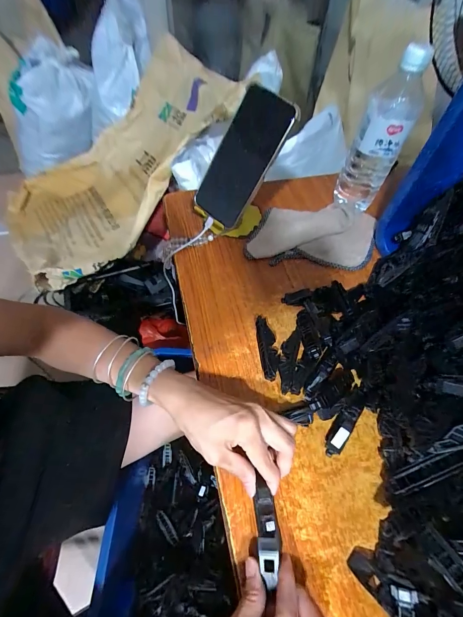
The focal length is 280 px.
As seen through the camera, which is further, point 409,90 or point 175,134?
point 175,134

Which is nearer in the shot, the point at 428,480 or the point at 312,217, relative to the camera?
the point at 428,480

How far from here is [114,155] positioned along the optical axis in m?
0.93

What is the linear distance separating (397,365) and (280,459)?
15.3 cm

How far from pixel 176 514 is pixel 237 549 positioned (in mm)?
476

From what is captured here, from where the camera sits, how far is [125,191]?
0.83 metres

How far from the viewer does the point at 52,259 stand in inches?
27.93

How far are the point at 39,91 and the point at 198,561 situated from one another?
147.4 cm

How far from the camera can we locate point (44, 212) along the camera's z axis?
871mm

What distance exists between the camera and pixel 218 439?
249mm

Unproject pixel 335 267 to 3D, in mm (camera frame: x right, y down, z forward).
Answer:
(155, -60, 422)

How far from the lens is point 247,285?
40.6 cm

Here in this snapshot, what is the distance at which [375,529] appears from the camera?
26.4 centimetres

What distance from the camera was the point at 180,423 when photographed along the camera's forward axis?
10.46 inches

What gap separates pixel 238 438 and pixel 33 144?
1.33 metres

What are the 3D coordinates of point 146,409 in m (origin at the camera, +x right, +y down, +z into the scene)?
(-0.142, 0.168, 0.474)

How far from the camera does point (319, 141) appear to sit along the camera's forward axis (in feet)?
2.33

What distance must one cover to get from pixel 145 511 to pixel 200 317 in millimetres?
534

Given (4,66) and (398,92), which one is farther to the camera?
(4,66)

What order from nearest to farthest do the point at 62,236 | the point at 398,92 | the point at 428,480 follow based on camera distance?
the point at 428,480 → the point at 398,92 → the point at 62,236

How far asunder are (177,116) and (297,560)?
1.04 m

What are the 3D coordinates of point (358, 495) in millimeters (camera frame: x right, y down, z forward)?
(123, 183, 278)

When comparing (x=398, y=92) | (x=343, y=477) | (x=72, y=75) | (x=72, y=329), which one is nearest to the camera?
(x=343, y=477)
